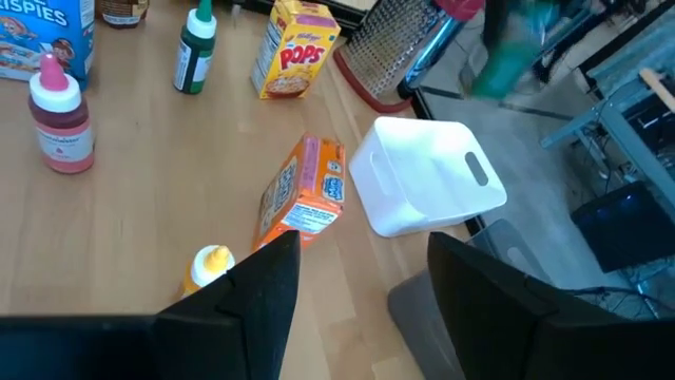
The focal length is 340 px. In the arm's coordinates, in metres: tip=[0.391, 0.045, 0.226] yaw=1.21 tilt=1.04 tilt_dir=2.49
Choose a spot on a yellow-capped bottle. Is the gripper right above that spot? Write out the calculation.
Yellow-capped bottle: at (211, 263)
Spot straight below the gripper: (222, 357)
Offset right in the image ≈ -0.034 m
Offset up in the image ≈ 0.041 m
Image right, in the arm's axes = (cos(yaw), sin(yaw)) = (cos(1.21), sin(1.21)) = (0.353, 0.936)
Image up, in the arm's axes = (-sin(yaw), cos(yaw)) = (-0.936, 0.353)
Move = offset right × image right + offset up × image up = -0.034 × (0.353, 0.936) + 0.041 × (-0.936, 0.353) = (-0.050, -0.017) m
Goal = tip + move = (0.391, 0.045) + (-0.050, -0.017) = (0.341, 0.028) m
Distance to move = √((-0.050)² + (-0.017)²) = 0.053 m
Lined up (within 0.02 m)? 0.053 ≥ 0.02, so no
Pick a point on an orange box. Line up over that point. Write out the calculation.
Orange box: at (306, 195)
Spot straight below the gripper: (222, 357)
Offset right in the image ≈ 0.023 m
Offset up in the image ≈ 0.098 m
Image right, in the arm's axes = (cos(yaw), sin(yaw)) = (cos(1.21), sin(1.21)) = (0.353, 0.936)
Image up, in the arm's axes = (-sin(yaw), cos(yaw)) = (-0.936, 0.353)
Move = offset right × image right + offset up × image up = 0.023 × (0.353, 0.936) + 0.098 × (-0.936, 0.353) = (-0.084, 0.056) m
Goal = tip + move = (0.391, 0.045) + (-0.084, 0.056) = (0.307, 0.101) m
Distance to move = √((-0.084)² + 0.056²) = 0.101 m
Already lined up (within 0.02 m)? 0.101 ≥ 0.02, so no
